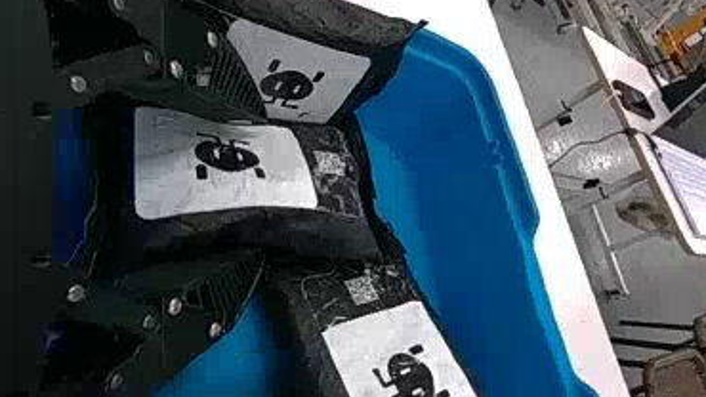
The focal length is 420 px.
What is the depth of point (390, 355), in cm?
17.2
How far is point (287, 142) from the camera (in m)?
0.186
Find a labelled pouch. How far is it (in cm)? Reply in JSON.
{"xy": [210, 186], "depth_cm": 15.4}
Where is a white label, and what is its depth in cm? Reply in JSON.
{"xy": [401, 373], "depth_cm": 16.9}
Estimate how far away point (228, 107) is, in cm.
14.9
